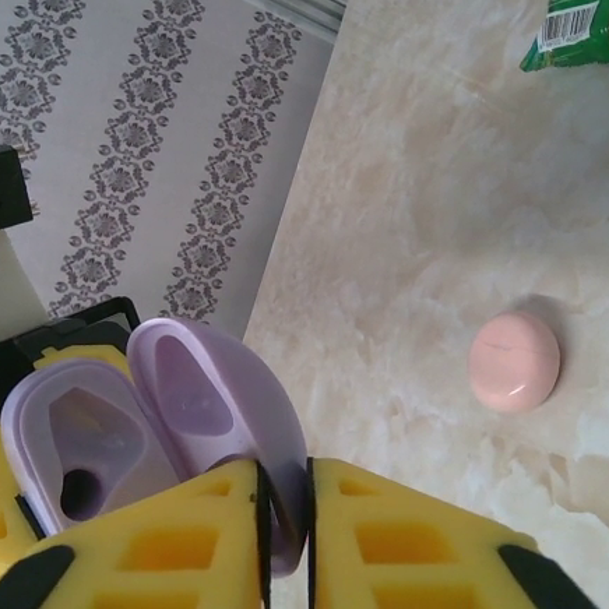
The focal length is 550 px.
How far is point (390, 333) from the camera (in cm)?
39.3
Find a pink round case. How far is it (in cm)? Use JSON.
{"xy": [516, 359], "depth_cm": 25.3}
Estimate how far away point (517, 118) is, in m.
0.332
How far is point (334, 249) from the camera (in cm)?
52.6
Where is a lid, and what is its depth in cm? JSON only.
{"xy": [210, 407], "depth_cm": 9.8}
